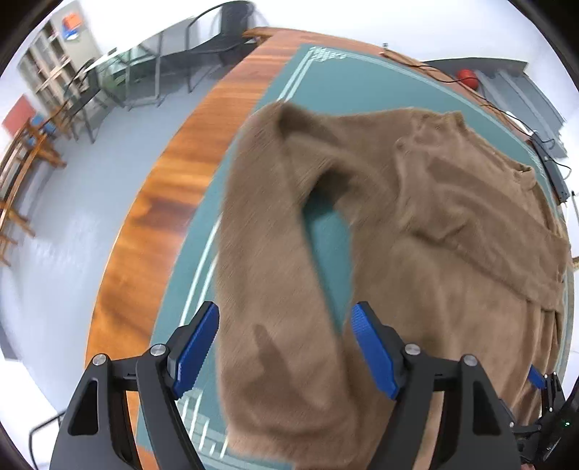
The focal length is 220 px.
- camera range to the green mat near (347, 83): 27.3 cm
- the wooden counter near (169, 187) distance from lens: 21.4 cm
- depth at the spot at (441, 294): 14.4 cm
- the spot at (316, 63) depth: 29.6 cm
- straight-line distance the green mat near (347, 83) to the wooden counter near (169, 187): 30.2 cm
